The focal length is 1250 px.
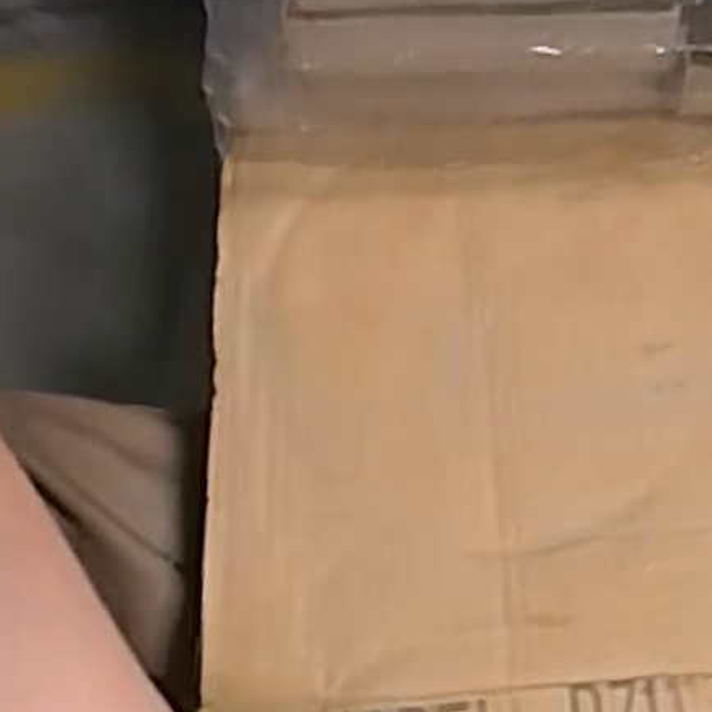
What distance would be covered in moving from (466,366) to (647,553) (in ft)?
0.291

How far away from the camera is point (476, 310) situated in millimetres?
444

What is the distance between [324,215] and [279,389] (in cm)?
6.7

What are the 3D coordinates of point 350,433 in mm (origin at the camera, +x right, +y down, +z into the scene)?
(-1, 26, 436)

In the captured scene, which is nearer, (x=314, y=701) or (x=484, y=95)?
(x=314, y=701)

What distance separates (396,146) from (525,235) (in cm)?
6.2

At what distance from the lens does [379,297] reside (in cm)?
44.7

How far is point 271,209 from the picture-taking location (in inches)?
18.58

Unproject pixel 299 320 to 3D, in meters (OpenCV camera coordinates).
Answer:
(-0.019, -0.013, 0.449)

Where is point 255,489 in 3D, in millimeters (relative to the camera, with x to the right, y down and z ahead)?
(-33, 45, 435)

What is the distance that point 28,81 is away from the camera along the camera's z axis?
1.255 meters

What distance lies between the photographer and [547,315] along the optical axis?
0.441 metres

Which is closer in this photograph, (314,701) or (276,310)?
(314,701)

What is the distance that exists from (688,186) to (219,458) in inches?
7.80

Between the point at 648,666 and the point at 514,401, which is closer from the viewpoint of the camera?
the point at 648,666

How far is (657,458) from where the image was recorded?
0.421 metres

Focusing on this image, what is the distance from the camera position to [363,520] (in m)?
0.426

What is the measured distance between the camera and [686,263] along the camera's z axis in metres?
0.446

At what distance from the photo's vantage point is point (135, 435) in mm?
541

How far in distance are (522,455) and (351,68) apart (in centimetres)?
14.8

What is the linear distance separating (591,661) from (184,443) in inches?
8.48
